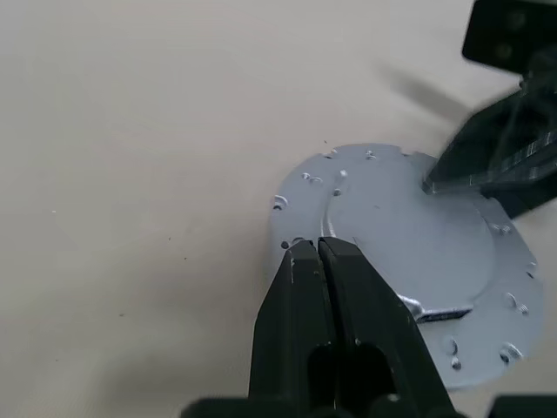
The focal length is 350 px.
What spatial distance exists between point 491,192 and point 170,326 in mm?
134

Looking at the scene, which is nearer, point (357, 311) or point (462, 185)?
point (357, 311)

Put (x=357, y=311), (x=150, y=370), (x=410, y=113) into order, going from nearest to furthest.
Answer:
(x=357, y=311)
(x=150, y=370)
(x=410, y=113)

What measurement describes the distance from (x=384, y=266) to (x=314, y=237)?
2.5 cm

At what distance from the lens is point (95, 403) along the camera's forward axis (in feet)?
0.32

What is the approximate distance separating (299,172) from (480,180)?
71 mm

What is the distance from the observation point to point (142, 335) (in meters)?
0.11

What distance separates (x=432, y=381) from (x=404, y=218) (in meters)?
0.08

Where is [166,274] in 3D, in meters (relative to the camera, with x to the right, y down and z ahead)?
(-0.040, 0.023, 0.122)

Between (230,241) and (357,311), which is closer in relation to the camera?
(357,311)

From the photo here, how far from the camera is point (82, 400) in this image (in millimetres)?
97

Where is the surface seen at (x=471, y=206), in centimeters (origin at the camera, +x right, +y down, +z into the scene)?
(7.3, -0.2, 12.9)

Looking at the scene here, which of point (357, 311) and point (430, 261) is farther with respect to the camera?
point (430, 261)

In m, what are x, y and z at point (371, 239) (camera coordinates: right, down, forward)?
(0.032, 0.010, 0.118)

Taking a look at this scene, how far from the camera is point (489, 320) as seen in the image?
10.8cm

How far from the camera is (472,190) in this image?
0.437ft

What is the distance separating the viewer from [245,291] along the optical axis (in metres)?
0.12

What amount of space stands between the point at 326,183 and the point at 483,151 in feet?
0.20

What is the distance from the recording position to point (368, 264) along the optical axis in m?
0.08

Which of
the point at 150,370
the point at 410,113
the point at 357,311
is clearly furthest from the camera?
the point at 410,113

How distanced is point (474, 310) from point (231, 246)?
0.09 metres

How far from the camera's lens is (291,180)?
0.434 feet

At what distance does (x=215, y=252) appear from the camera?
0.13 metres
